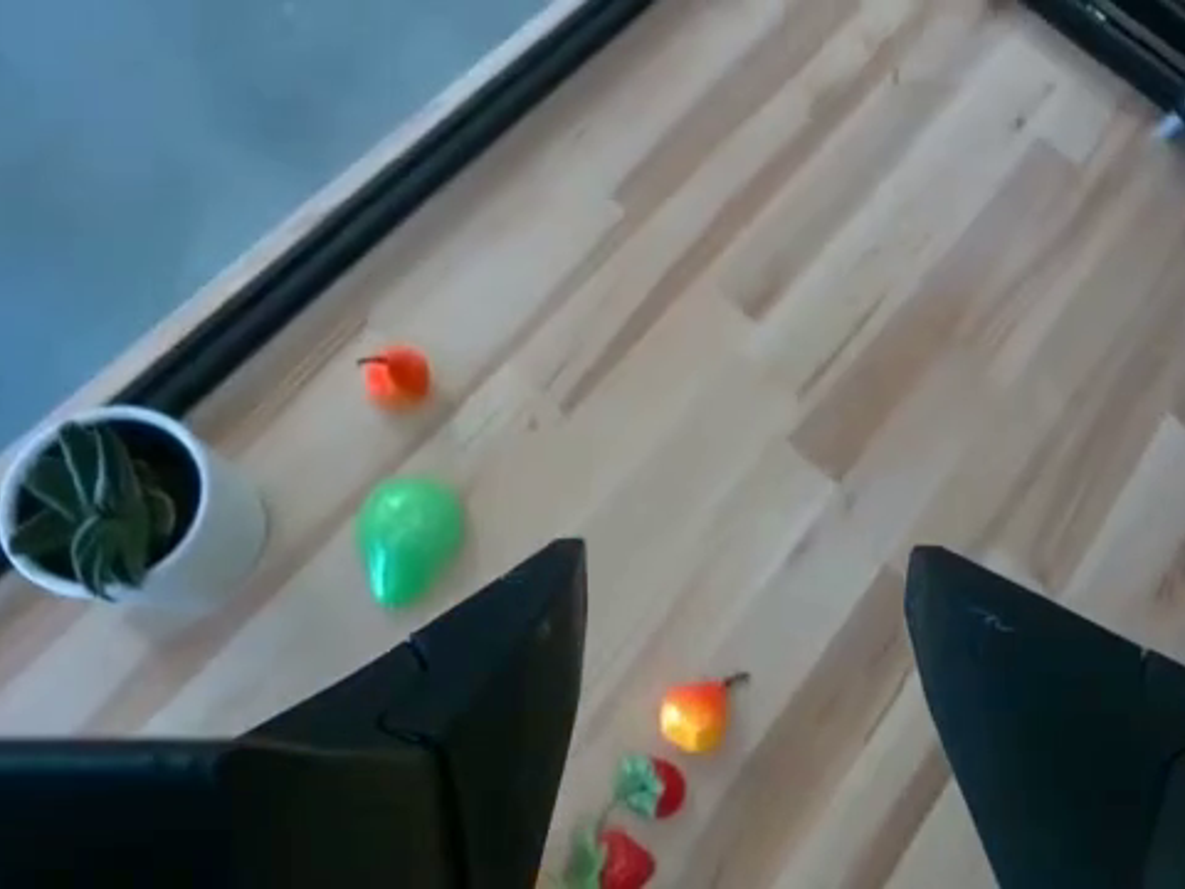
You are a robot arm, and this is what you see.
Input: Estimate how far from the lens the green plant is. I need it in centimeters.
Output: 29.6 centimetres
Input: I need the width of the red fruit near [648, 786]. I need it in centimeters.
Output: 3.3 centimetres
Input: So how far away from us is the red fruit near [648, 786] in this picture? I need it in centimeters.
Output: 36.3 centimetres
